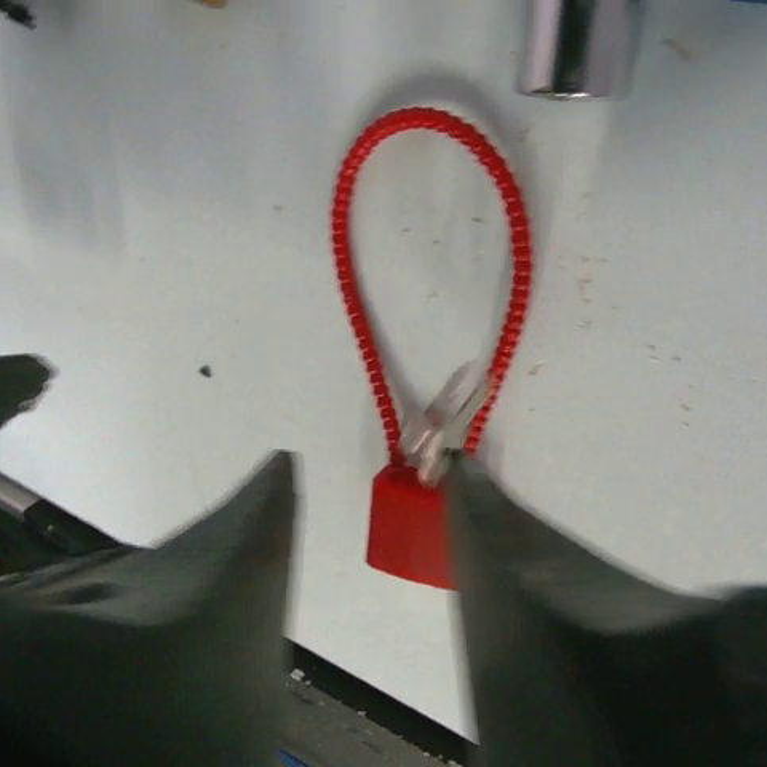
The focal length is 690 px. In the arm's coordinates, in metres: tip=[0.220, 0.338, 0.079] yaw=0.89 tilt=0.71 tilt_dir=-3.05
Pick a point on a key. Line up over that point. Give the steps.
Key: at (451, 408)
Going straight down, the gripper lands at: (483, 373)
Offset right in the picture ≈ -0.009 m
Offset up in the picture ≈ -0.014 m
Picture right, in the arm's axes = (cos(yaw), sin(yaw)) = (cos(0.89), sin(0.89)) = (0.629, 0.777)
Picture up, in the arm's axes = (-sin(yaw), cos(yaw)) = (-0.777, 0.629)
Move = offset right · picture right + offset up · picture up = -0.009 · (0.629, 0.777) + (-0.014) · (-0.777, 0.629) = (0.005, -0.016) m
Goal = tip + move = (0.220, 0.338) + (0.005, -0.016) = (0.225, 0.322) m
Length of the move = √(0.005² + (-0.016)²) = 0.017 m
Lined up before moving (within 0.02 m)? 0.017 < 0.02, so yes
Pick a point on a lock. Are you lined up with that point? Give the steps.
Lock: at (411, 528)
Going straight down, the gripper lands at: (483, 373)
Offset right in the picture ≈ -0.013 m
Offset up in the picture ≈ -0.048 m
Picture right, in the arm's axes = (cos(yaw), sin(yaw)) = (cos(0.89), sin(0.89)) = (0.629, 0.777)
Picture up, in the arm's axes = (-sin(yaw), cos(yaw)) = (-0.777, 0.629)
Move = offset right · picture right + offset up · picture up = -0.013 · (0.629, 0.777) + (-0.048) · (-0.777, 0.629) = (0.029, -0.040) m
Goal = tip + move = (0.220, 0.338) + (0.029, -0.040) = (0.249, 0.298) m
Length of the move = √(0.029² + (-0.040)²) = 0.049 m
Lined up (within 0.02 m)? 0.049 ≥ 0.02, so no
